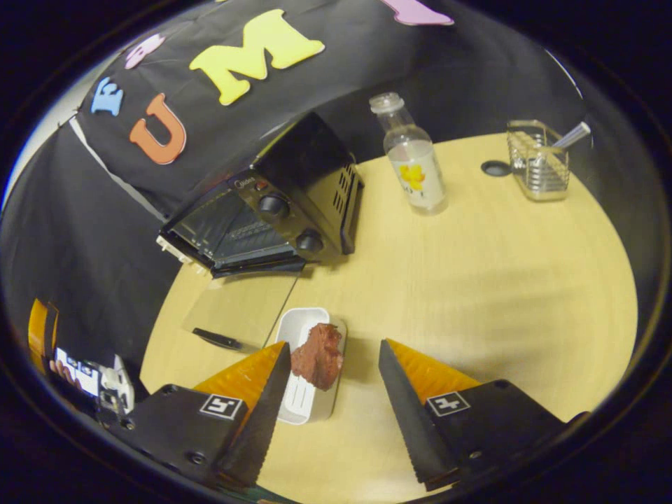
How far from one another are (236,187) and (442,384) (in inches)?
10.66

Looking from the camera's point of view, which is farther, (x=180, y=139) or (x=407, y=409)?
(x=180, y=139)

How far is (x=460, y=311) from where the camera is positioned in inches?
7.98

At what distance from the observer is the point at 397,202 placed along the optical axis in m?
0.36

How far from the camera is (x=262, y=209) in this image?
0.814 feet

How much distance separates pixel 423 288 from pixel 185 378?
51.5cm

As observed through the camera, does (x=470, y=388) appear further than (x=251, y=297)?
No

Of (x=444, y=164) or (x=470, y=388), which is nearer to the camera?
(x=470, y=388)

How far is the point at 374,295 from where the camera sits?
273mm

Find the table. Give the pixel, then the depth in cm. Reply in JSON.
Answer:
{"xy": [476, 280], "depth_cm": 21.4}

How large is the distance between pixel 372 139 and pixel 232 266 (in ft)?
1.63

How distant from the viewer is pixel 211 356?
13.32 inches

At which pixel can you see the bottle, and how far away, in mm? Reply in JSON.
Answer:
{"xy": [413, 157], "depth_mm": 242}

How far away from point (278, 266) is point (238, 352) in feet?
0.59

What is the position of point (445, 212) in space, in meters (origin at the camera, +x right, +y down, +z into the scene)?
(0.160, -0.066, 0.298)

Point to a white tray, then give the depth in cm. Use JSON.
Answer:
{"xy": [297, 400], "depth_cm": 20.9}

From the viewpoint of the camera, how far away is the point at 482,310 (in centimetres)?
19.0

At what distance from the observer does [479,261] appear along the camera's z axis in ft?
0.74

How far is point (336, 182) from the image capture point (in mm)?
339

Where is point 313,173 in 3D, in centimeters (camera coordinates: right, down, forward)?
(-3.0, -12.1, 28.8)
